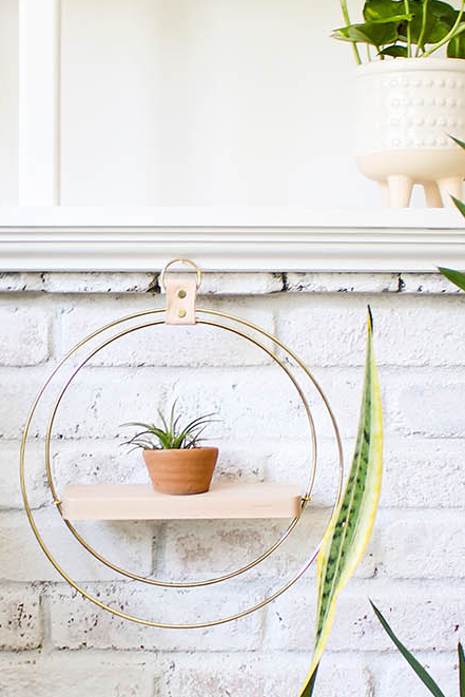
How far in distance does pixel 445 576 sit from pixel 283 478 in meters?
0.17

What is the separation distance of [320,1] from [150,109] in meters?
0.20

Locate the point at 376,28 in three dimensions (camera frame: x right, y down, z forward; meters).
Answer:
(0.12, -0.27, 1.15)

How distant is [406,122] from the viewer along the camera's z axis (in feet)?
3.65

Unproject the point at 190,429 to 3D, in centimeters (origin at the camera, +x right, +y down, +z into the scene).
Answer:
(-4, 7, 112)

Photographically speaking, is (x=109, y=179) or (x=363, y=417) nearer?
(x=363, y=417)

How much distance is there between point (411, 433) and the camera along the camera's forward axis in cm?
115

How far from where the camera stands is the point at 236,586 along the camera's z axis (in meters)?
1.13

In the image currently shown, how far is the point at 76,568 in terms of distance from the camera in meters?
1.12

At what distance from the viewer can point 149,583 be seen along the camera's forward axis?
1.08 m

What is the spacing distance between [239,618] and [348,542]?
352 millimetres

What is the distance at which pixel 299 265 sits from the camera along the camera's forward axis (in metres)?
1.12

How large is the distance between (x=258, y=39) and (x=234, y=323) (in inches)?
12.3

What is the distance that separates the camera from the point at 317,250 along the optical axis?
1.10 metres

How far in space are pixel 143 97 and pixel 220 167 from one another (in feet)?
0.33

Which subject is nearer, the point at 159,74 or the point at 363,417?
the point at 363,417

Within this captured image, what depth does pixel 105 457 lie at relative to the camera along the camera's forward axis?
44.6 inches

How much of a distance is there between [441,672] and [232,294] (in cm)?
39

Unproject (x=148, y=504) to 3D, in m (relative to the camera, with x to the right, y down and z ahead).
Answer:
(-0.07, 0.12, 1.00)

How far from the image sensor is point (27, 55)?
1.08 metres

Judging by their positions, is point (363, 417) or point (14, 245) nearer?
point (363, 417)
